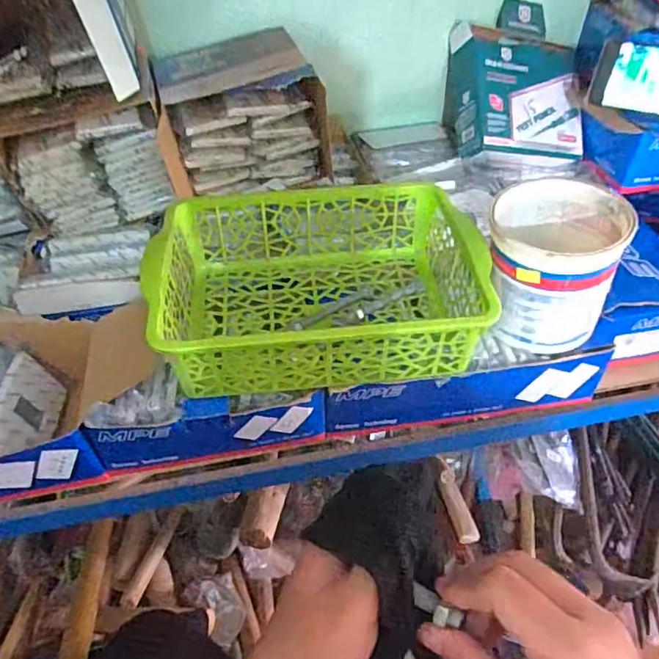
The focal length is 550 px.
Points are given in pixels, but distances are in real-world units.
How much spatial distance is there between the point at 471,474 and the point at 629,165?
0.62 metres

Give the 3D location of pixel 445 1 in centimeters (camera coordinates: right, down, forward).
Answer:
(15.6, -44.4, 74.0)

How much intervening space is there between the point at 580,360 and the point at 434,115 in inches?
18.39

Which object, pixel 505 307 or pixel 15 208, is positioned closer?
pixel 505 307

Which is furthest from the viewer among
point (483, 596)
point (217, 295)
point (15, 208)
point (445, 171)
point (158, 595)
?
point (158, 595)

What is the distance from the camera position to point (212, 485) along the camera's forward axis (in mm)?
571

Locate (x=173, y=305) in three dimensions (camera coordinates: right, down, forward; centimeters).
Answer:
(-14.3, -2.2, 50.1)

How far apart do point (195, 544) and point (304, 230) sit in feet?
2.12

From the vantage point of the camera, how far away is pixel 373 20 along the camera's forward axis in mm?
756

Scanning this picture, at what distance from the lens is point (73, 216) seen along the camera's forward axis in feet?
2.22

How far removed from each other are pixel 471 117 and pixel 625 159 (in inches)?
8.05

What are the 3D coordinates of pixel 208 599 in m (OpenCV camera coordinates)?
(-0.187, 0.416, 0.842)

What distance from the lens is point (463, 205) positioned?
2.177ft

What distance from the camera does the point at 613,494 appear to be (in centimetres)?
101.2

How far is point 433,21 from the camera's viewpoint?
75.7 centimetres

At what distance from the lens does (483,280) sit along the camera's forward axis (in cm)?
46.9

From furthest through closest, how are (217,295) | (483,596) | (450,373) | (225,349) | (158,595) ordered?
(158,595) > (217,295) > (450,373) > (225,349) > (483,596)

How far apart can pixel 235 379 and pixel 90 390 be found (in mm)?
166

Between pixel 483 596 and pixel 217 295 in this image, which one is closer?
pixel 483 596

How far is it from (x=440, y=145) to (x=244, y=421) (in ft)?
1.70

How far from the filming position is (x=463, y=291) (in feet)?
1.70

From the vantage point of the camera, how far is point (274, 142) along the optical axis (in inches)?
26.47

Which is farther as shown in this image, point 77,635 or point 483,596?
point 77,635
